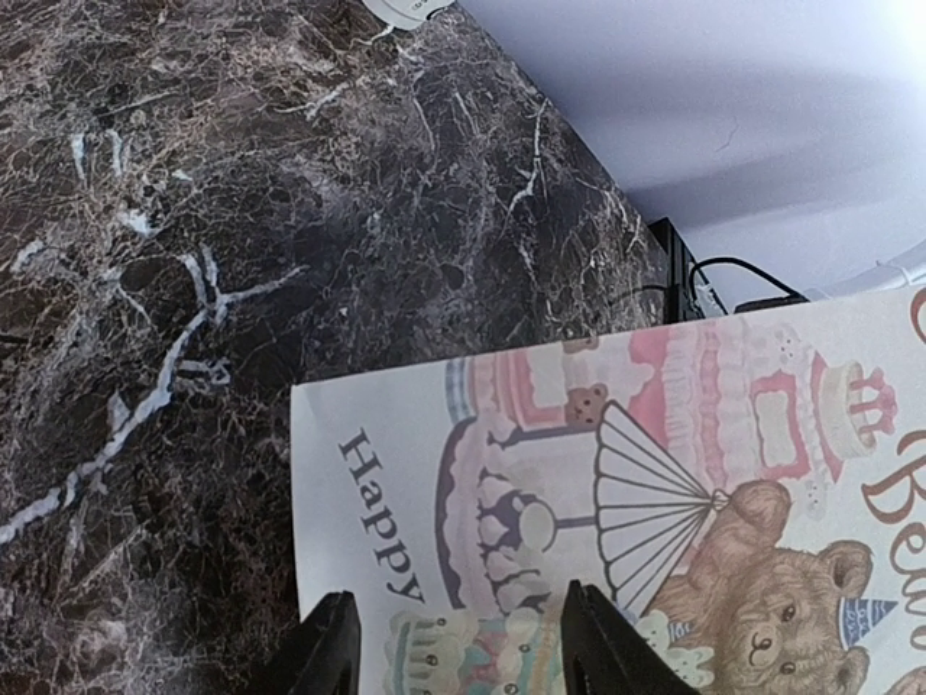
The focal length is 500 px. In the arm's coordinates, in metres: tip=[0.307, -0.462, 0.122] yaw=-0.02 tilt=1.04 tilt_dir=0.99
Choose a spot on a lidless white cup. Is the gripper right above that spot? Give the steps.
Lidless white cup: at (400, 20)
Spot straight below the gripper: (272, 577)
Gap right in the picture ≈ 0.029 m
Gap up in the picture ≈ 0.356 m
Picture right, in the arm's axes = (cos(yaw), sin(yaw)) = (cos(-0.02), sin(-0.02)) = (1.000, -0.020)
Picture up, in the arm's axes = (-sin(yaw), cos(yaw)) = (0.020, 1.000)
Move = gap right × picture right + gap up × picture up = 0.029 × (1.000, -0.020) + 0.356 × (0.020, 1.000) = (0.036, 0.355) m
Target = tip + move = (0.307, -0.462) + (0.036, 0.355) = (0.343, -0.107) m
Distance to move = √(0.036² + 0.355²) = 0.357 m
Lined up (within 0.02 m)? 0.357 ≥ 0.02, so no
